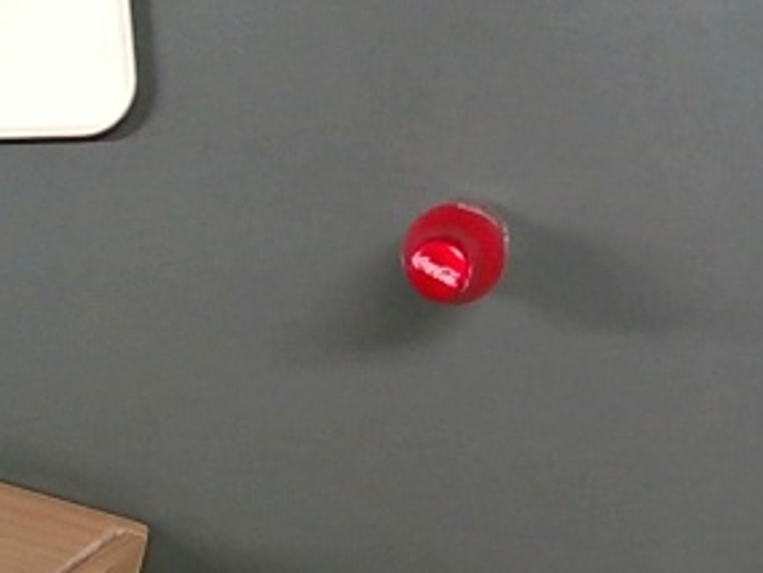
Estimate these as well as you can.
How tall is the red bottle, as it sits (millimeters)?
162
